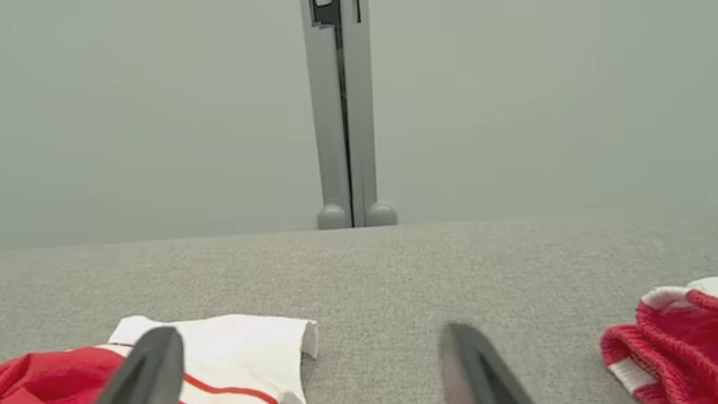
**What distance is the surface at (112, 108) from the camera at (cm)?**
84 cm

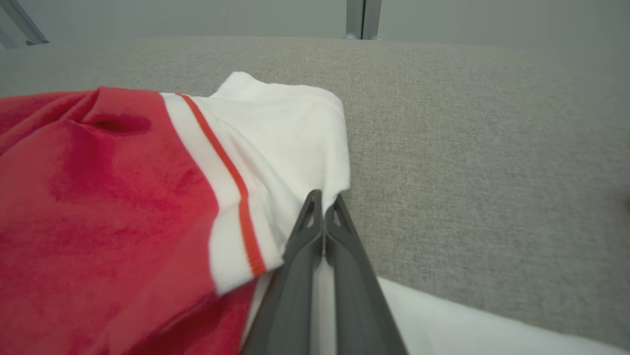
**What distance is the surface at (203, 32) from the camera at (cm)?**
63 cm

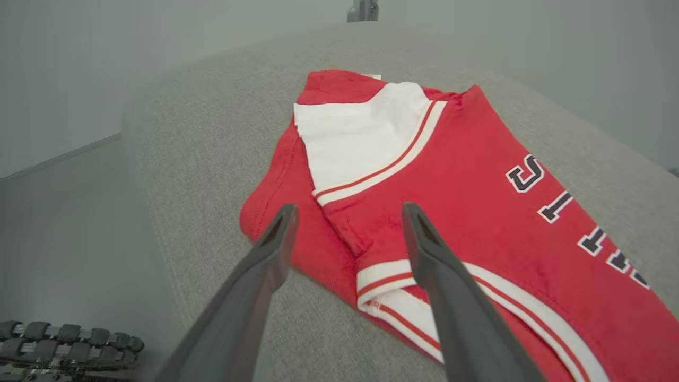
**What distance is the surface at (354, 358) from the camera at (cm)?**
16 cm

